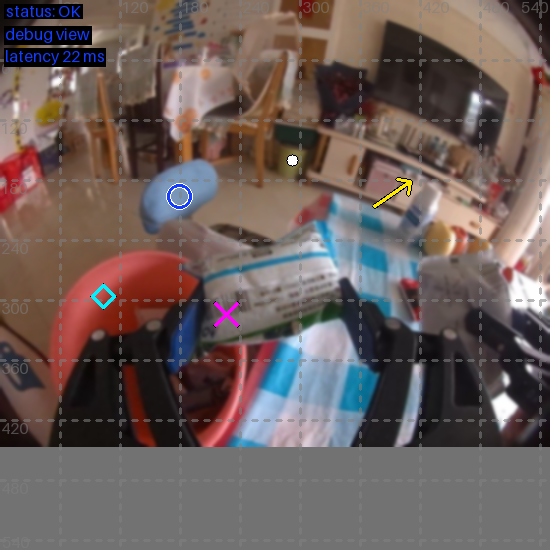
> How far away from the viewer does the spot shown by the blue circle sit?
approx. 0.46 meters
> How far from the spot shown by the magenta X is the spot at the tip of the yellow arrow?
approx. 1.49 meters
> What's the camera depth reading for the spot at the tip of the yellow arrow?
approx. 1.20 meters
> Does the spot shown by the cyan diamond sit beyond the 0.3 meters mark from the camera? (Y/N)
N
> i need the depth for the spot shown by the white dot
approx. 1.47 meters
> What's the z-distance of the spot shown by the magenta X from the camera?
approx. 0.09 meters
